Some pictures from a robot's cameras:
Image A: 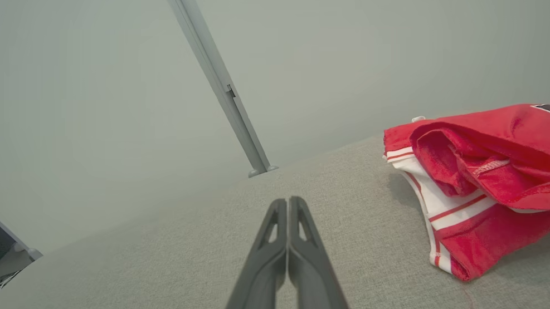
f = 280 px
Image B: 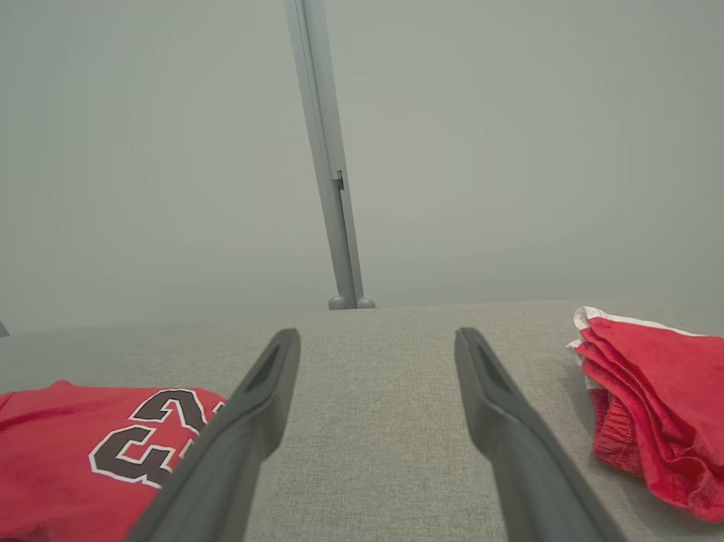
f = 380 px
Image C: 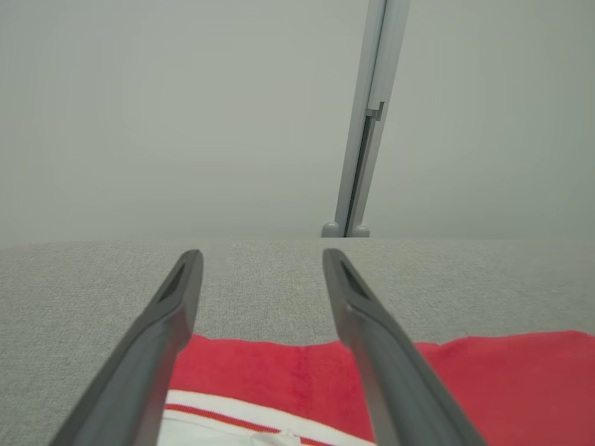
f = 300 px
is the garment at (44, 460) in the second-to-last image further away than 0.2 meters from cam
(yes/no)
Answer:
yes
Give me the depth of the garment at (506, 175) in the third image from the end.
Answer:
That's 0.205 meters.
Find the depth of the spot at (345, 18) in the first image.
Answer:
Roughly 0.659 meters from the viewpoint.
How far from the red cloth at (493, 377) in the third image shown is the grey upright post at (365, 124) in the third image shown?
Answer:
~0.528 meters
